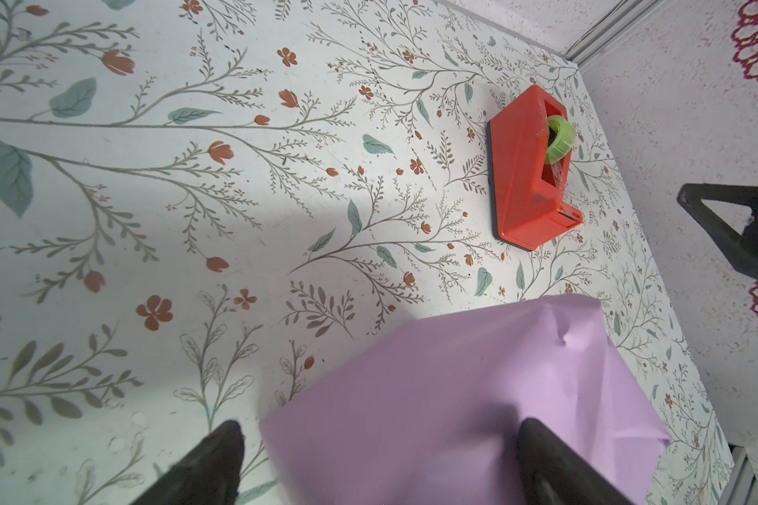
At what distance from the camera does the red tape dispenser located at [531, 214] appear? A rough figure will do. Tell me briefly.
The z-distance from the camera to the red tape dispenser located at [531, 214] is 30 centimetres.
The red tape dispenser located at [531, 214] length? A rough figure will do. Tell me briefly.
The maximum extent of the red tape dispenser located at [531, 214] is roughly 16 centimetres.
